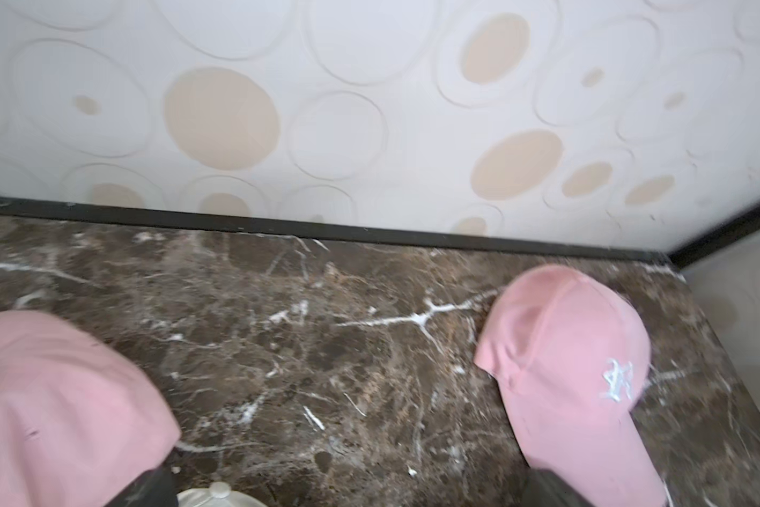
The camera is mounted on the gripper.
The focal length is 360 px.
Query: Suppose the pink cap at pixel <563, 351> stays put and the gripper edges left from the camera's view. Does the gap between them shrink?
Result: no
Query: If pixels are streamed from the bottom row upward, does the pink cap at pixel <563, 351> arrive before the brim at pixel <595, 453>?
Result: no
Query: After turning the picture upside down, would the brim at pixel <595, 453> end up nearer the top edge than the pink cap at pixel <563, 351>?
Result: yes
